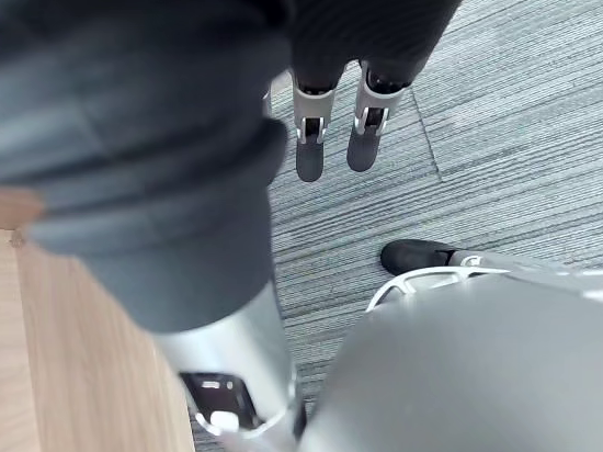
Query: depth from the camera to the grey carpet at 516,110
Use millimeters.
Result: Approximately 562 millimeters.
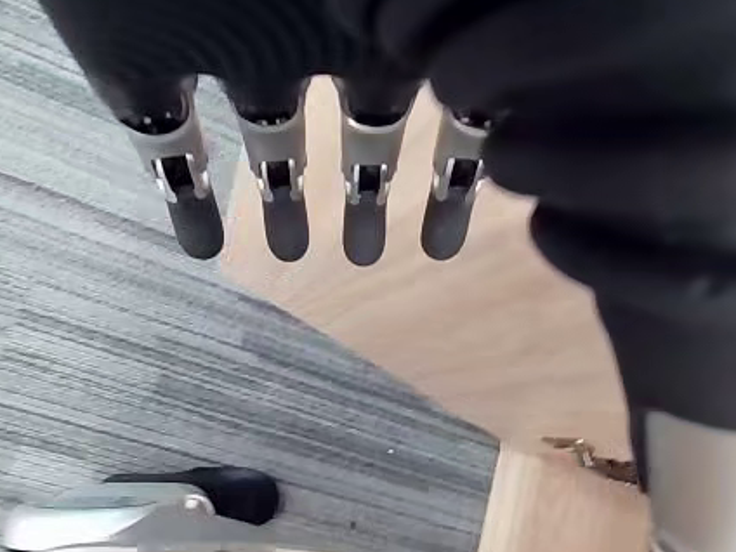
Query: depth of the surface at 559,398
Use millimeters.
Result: Approximately 436 millimeters.
